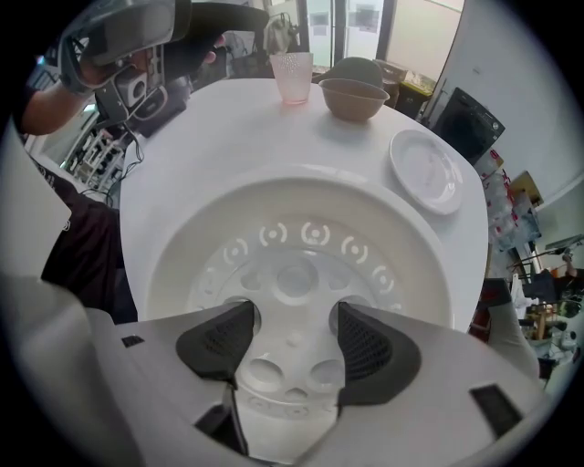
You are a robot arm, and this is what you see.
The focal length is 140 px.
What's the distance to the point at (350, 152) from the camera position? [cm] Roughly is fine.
21 cm.
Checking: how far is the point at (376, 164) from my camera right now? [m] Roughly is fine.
0.20 m.
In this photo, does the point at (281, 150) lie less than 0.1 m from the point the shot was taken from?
No.
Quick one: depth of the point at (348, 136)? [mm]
219 mm.
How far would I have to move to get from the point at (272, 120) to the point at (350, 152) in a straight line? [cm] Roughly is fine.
18 cm.
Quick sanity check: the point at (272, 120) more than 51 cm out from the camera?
No.
